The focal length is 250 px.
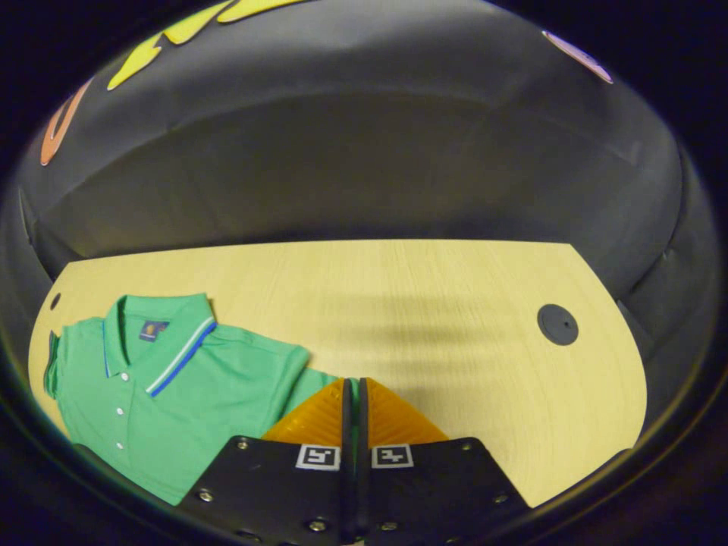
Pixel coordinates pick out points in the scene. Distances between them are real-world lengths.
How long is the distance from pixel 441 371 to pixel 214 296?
0.719ft

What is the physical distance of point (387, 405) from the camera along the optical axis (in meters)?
0.101

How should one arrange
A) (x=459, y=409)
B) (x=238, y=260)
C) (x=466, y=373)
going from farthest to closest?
(x=238, y=260) > (x=466, y=373) > (x=459, y=409)

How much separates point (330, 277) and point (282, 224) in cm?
10.1

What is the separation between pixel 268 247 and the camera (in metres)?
0.268

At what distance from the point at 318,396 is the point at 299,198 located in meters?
0.215

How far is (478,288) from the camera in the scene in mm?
216

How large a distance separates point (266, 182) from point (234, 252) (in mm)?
105

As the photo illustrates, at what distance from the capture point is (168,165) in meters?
0.183

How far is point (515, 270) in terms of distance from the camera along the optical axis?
235 millimetres

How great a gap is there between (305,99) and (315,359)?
0.244 m

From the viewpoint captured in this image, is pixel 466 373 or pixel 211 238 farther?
pixel 211 238

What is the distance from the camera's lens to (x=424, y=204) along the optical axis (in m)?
0.254

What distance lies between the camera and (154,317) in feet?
0.590

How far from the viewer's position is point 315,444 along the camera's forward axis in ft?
0.219

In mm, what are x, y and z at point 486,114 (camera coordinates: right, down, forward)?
(120, -174, 164)

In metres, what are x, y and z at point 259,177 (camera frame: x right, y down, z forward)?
(-0.106, -0.112, 0.217)

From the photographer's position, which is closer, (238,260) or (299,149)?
(299,149)

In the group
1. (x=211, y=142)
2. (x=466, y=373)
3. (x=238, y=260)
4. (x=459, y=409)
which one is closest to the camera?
(x=459, y=409)

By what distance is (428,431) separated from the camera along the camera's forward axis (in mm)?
76

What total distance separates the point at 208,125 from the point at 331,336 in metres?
0.257

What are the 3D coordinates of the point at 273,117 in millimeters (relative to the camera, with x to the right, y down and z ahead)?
(-80, -161, 168)

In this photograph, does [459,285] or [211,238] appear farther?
[211,238]
